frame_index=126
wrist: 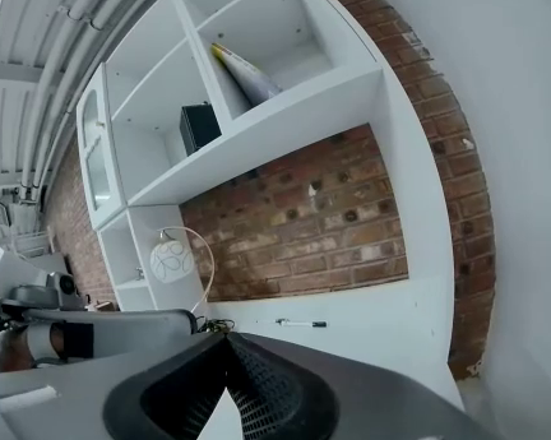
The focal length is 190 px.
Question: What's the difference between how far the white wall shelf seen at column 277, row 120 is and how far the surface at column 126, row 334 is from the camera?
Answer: Something like 278 mm.

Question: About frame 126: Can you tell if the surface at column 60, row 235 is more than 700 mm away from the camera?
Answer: yes

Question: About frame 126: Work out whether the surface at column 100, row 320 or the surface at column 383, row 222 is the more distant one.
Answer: The surface at column 383, row 222 is further away.

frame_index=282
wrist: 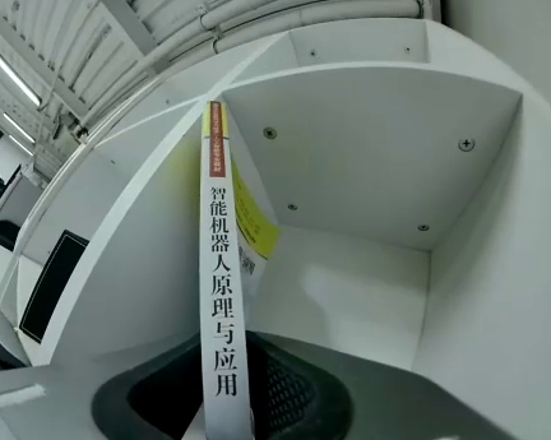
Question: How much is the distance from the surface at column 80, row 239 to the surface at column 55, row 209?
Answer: Around 330 mm.

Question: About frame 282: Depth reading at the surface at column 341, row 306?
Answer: It's about 262 mm away.

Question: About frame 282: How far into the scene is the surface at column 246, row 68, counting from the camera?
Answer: I'd say 204 mm.

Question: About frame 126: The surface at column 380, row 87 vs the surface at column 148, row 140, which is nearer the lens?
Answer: Pretty sure it's the surface at column 380, row 87.

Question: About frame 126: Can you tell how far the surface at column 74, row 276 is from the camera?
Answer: I'd say 1525 mm.

